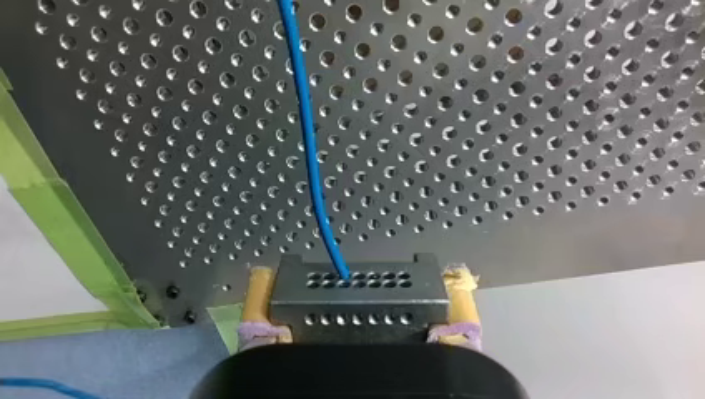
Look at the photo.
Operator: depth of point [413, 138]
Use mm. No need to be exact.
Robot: 308
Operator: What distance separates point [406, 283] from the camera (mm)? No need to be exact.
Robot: 104
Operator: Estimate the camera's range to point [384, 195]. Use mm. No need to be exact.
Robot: 332
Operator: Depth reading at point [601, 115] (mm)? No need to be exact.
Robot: 290
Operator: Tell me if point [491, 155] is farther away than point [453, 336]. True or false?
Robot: true
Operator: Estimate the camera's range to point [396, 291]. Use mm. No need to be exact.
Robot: 100
